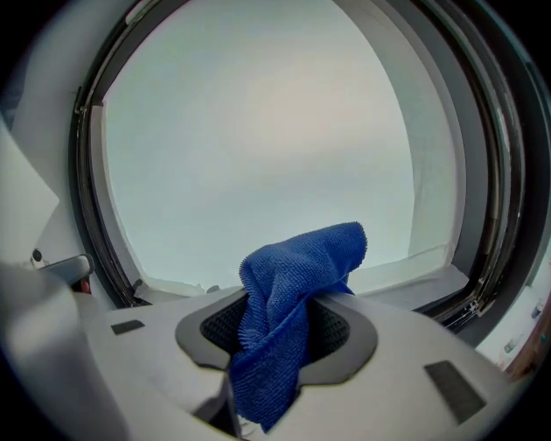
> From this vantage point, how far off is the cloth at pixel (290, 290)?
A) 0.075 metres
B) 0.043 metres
A)
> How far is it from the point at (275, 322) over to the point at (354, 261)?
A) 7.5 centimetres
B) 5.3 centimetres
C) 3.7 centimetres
A)
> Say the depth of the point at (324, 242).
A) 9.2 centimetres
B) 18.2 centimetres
A)
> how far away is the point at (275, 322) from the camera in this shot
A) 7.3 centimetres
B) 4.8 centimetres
A)
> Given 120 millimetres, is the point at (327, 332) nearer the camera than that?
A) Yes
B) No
A)
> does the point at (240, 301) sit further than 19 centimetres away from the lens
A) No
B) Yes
A)
